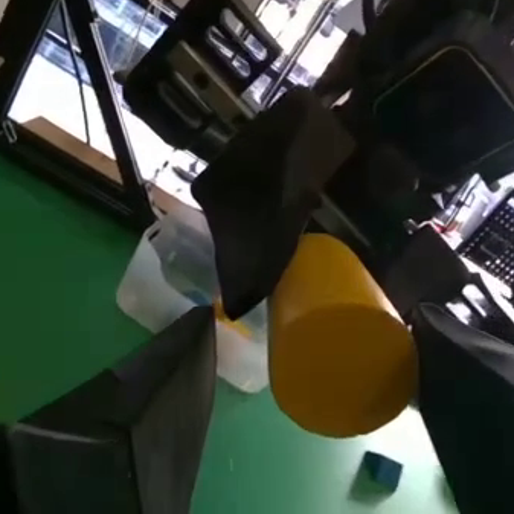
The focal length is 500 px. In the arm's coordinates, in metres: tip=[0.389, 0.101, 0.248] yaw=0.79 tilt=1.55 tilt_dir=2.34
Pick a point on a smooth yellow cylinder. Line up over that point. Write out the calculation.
Smooth yellow cylinder: pixel (340, 340)
Going straight down, the gripper lands at: (318, 328)
Error right in the image ≈ 0.001 m
Error up in the image ≈ -0.012 m
Image right, in the arm's axes = (cos(yaw), sin(yaw)) = (cos(0.79), sin(0.79)) = (0.704, 0.710)
Image up, in the arm's axes = (-sin(yaw), cos(yaw)) = (-0.710, 0.704)
Move = error right × image right + error up × image up = 0.001 × (0.704, 0.710) + (-0.012) × (-0.710, 0.704) = (0.009, -0.008) m
New position = tip + move = (0.389, 0.101) + (0.009, -0.008) = (0.398, 0.093) m
Length of the move = √(0.009² + (-0.008)²) = 0.012 m
Lined up before the move (within 0.02 m)? 0.012 < 0.02, so yes
